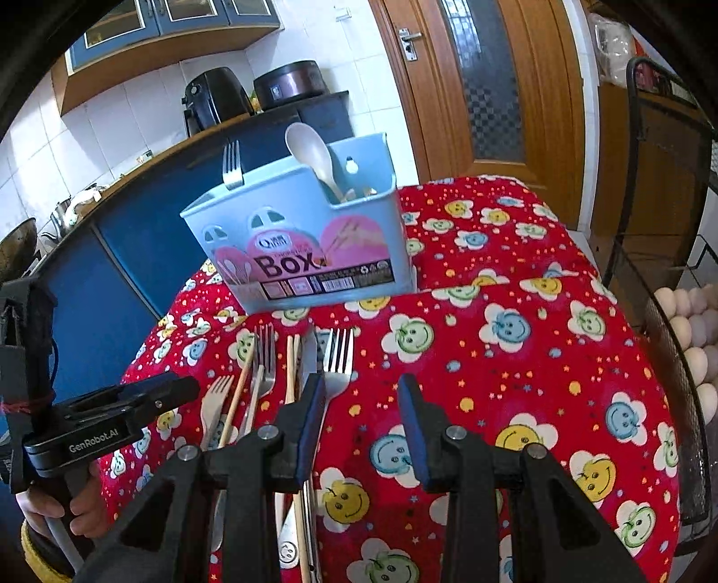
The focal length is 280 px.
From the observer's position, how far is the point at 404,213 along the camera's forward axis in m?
0.360

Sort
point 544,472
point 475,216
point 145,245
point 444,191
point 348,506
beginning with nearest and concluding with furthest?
point 544,472 < point 348,506 < point 475,216 < point 444,191 < point 145,245

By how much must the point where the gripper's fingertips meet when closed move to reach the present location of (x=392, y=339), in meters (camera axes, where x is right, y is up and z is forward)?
(0.023, 0.015, 0.077)

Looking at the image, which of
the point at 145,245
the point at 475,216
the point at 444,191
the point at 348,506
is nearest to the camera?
the point at 348,506

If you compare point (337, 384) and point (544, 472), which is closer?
point (544, 472)

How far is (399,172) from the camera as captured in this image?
132.8 centimetres

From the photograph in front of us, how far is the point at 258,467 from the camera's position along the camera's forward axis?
6.2 cm

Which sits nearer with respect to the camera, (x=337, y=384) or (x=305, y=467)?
(x=305, y=467)

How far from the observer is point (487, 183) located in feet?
1.161

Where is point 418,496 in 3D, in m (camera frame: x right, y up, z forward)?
(0.032, -0.102, 0.124)

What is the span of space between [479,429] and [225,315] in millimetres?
303

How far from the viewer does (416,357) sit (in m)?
0.191

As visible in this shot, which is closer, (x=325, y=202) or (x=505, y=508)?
(x=505, y=508)

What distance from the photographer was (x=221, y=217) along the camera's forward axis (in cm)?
19.8

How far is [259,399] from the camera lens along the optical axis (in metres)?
0.204

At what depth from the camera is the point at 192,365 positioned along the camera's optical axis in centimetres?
24.9

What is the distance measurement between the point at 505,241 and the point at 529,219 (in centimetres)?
5.9

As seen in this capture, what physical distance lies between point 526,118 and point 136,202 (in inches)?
56.80

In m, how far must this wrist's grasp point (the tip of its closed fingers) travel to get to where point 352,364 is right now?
0.077

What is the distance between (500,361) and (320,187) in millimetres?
169

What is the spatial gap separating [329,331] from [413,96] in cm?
128.8

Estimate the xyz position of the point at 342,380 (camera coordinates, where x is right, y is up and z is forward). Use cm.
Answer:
(-1.3, -5.1, 20.0)

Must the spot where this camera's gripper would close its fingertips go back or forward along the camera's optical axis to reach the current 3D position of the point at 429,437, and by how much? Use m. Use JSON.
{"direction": "back", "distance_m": 0.052}

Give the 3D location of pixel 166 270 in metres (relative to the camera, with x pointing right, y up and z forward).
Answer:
(-0.487, 0.105, 0.565)

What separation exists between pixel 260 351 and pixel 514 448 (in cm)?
20.8

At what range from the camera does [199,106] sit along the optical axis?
676 mm

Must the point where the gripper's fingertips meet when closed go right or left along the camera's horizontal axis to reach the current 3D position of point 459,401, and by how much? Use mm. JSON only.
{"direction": "right", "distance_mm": 61}
